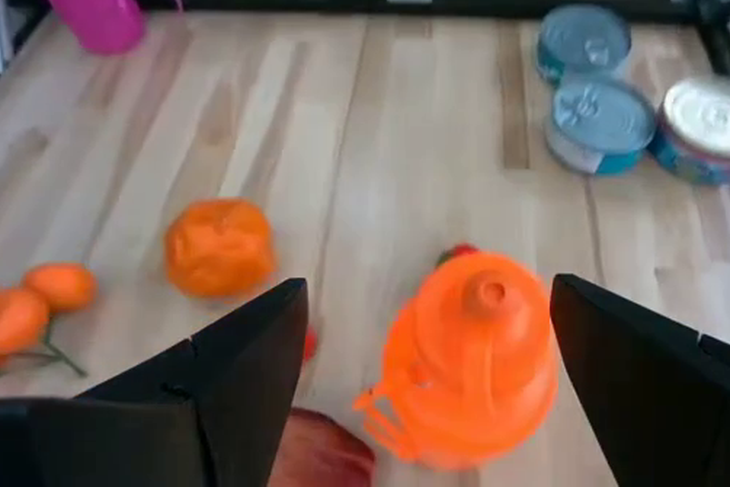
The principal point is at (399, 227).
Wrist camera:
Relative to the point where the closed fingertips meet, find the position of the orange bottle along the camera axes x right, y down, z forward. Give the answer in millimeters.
[12, 33, 40]
